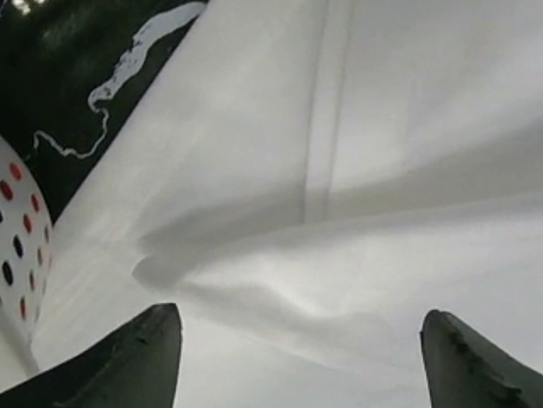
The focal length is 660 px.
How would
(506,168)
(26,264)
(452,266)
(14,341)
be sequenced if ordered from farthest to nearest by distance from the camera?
1. (452,266)
2. (506,168)
3. (26,264)
4. (14,341)

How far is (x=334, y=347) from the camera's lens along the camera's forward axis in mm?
252

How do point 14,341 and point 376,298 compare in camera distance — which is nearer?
point 14,341

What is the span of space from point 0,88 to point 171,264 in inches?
3.07

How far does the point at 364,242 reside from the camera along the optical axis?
0.739 feet

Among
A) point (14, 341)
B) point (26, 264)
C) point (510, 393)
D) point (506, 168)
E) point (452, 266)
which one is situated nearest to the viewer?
point (510, 393)

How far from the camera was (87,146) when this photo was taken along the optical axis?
0.21 meters

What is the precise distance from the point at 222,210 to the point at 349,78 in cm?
6.1

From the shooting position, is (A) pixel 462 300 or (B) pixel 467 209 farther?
(A) pixel 462 300

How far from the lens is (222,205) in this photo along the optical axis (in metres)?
0.22

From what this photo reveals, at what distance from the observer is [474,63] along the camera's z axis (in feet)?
0.62

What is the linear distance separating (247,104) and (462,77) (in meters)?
0.06

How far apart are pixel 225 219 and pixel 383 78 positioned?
70 millimetres

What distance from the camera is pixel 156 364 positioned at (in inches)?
5.05

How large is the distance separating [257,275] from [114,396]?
0.450 ft

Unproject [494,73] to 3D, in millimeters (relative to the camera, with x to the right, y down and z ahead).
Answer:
(65, -38, 191)

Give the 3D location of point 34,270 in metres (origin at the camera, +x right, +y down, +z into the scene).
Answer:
(-0.067, 0.019, 0.190)

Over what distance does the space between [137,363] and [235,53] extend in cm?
10.7

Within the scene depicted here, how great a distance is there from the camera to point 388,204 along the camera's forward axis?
21.7cm

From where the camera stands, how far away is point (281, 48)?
0.629 feet

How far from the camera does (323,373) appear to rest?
261 millimetres

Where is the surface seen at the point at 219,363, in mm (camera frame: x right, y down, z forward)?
(-21, 63, 260)
